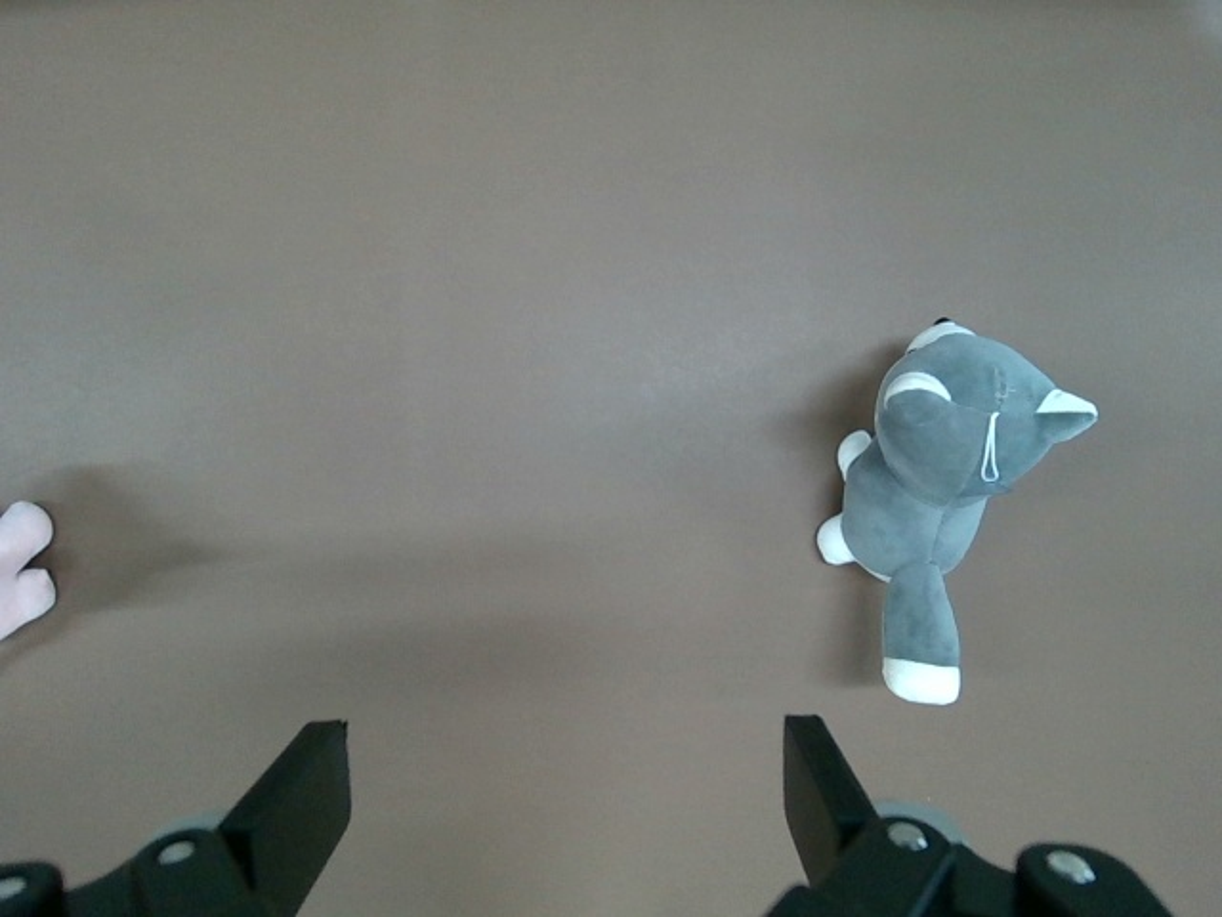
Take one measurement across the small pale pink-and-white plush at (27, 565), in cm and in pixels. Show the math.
True span ≈ 9.3 cm
Endpoints: (27, 503), (27, 621)
Span in the image = 621 − 503 = 118 px
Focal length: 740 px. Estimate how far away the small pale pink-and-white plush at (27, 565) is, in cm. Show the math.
Depth = focal length × true span / span in the image = 740 × 9.3 / 118 = 58.3 cm
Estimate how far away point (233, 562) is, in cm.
60.4
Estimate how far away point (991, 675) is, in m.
0.635
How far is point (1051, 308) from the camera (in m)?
0.625
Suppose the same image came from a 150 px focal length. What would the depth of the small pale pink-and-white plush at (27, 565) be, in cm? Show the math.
Depth = focal length × true span / span in the image = 150 × 9.3 / 118 = 11.8 cm
